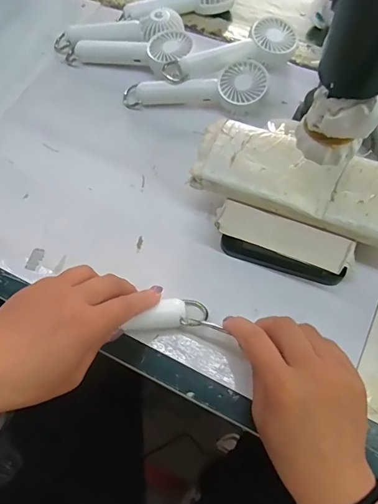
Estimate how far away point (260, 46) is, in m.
0.441
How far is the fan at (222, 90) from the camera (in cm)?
45.1
